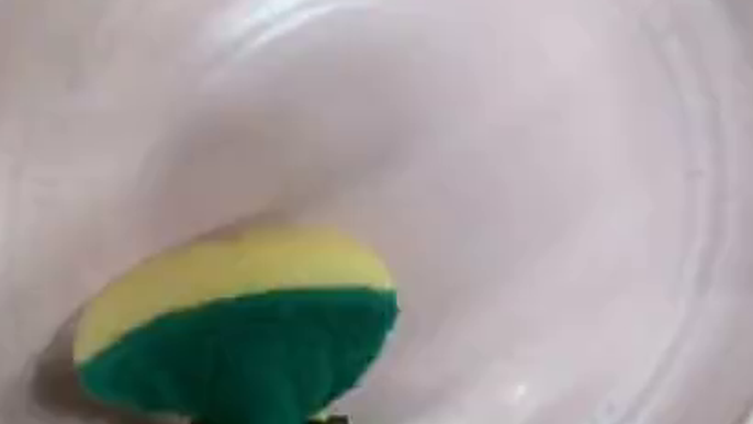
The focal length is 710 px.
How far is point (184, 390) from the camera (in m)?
0.141
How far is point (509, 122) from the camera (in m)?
0.163
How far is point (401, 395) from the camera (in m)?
0.177
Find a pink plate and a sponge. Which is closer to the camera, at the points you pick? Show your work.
Pink plate: pixel (511, 151), depth ≈ 16.5 cm
Sponge: pixel (245, 334), depth ≈ 14.1 cm
Depths: 14.1 < 16.5
Answer: sponge
